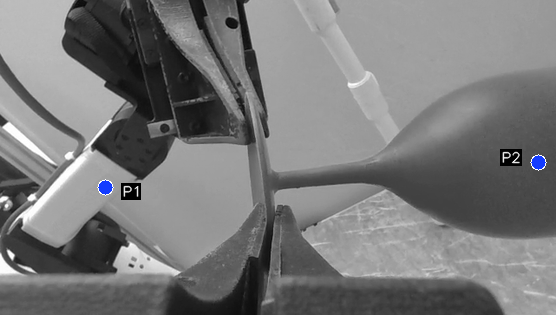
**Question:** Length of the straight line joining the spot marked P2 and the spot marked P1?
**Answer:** ~382 mm

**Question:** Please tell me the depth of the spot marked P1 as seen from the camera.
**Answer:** ~397 mm

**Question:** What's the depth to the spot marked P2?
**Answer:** ~141 mm

